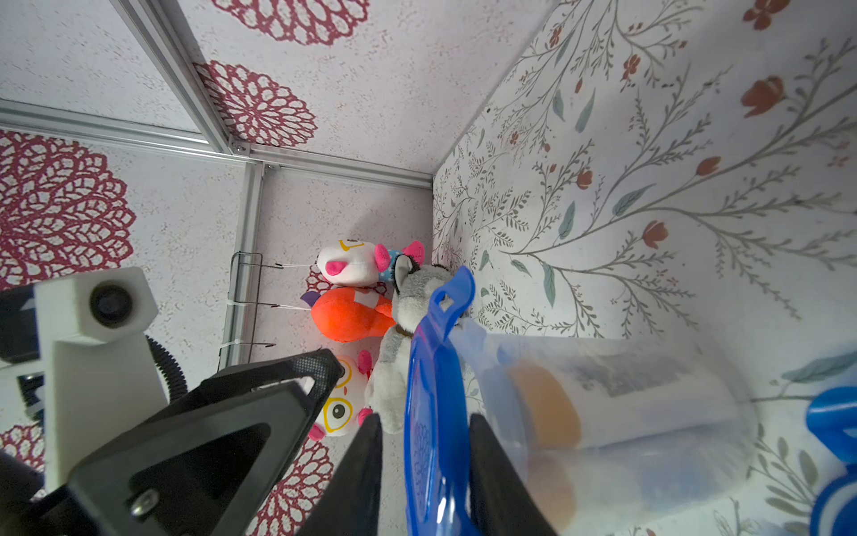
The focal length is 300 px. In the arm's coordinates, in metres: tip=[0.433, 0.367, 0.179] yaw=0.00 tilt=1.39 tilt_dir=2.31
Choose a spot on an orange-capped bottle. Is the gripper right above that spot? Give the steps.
Orange-capped bottle: at (626, 394)
Where the gripper would land: (640, 425)
Offset right in the picture ≈ -0.003 m
Offset up in the picture ≈ 0.010 m
Picture right, in the arm's axes = (cos(yaw), sin(yaw)) = (cos(0.00), sin(0.00)) = (1.000, 0.000)
Picture up, in the arm's axes = (-sin(yaw), cos(yaw)) = (0.000, 1.000)
Move = offset right * picture right + offset up * picture up = -0.003 * (1.000, 0.000) + 0.010 * (0.000, 1.000) = (-0.003, 0.010) m
Goal = tip + move = (0.433, 0.367) + (-0.003, 0.010) = (0.430, 0.377) m
Length of the move = sqrt((-0.003)^2 + 0.010^2) = 0.010 m
Lined up (within 0.02 m)? 0.010 < 0.02, so yes
